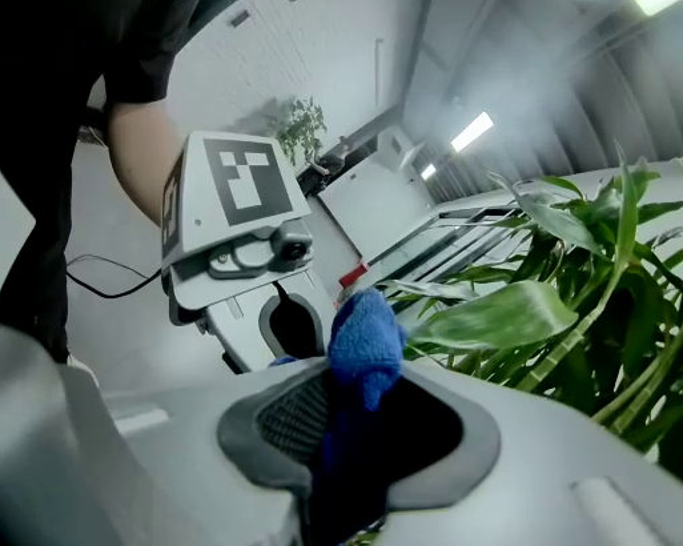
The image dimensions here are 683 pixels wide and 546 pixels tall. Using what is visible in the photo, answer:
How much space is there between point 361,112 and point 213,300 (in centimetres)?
420.7

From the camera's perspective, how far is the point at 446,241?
7.981ft

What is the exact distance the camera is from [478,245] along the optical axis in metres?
1.610

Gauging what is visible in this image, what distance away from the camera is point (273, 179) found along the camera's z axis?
0.127 meters

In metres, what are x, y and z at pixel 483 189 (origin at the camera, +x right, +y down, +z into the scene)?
(2.700, -1.588, 3.078)

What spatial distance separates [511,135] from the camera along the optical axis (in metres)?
1.686

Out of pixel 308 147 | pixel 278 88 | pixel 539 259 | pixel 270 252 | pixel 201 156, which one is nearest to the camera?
pixel 201 156

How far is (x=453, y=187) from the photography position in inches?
162.13

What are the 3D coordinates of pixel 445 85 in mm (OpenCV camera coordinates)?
(1286, -2439, 1775)

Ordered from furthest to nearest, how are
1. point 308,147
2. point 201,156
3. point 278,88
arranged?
point 308,147 → point 278,88 → point 201,156

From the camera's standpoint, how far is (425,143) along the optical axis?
3887 millimetres

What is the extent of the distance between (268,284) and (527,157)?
3205 mm

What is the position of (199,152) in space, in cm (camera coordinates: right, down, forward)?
(-7.7, -6.2, 8.6)

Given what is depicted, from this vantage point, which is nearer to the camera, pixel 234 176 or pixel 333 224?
pixel 234 176

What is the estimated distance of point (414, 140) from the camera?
377.6 cm

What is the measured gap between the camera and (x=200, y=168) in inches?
3.42

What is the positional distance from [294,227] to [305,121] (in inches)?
113.13

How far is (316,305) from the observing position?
0.159m

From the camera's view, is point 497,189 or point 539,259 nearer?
point 539,259

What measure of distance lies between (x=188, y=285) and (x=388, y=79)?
403.9 cm

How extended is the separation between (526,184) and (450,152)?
6.076ft

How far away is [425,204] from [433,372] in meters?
5.869

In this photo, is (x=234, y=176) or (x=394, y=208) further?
(x=394, y=208)
